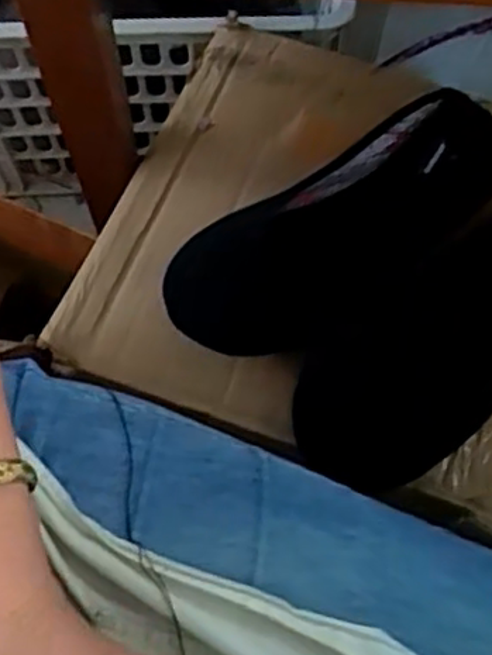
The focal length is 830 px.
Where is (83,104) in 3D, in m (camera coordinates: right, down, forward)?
(-0.113, -0.155, 0.573)

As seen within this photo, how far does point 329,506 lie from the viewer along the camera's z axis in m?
0.38

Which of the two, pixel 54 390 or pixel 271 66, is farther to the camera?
pixel 271 66

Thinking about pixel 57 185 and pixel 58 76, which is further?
pixel 57 185

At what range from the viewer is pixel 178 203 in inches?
23.94

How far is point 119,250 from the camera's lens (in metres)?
0.59

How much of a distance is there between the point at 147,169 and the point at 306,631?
0.39m

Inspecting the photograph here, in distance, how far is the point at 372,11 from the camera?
88.3cm

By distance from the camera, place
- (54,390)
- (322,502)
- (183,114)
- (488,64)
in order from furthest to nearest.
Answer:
(488,64) > (183,114) > (54,390) > (322,502)

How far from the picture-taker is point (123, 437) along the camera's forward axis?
0.40m

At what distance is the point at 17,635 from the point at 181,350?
298mm

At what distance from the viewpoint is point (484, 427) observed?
1.760 ft

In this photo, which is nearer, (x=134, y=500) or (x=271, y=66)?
(x=134, y=500)

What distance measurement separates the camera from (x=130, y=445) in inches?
15.35

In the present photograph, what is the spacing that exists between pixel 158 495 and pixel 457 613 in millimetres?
136

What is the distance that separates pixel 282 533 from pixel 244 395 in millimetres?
202

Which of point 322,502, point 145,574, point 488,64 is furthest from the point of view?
point 488,64

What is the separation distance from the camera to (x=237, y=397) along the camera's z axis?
0.56 meters

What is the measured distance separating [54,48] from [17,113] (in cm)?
31.1

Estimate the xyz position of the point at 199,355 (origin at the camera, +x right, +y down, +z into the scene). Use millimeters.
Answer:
(-30, 18, 541)

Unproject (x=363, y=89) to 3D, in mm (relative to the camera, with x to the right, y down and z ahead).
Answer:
(91, -186, 636)

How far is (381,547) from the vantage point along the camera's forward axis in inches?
14.13

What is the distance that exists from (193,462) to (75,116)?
0.31 m
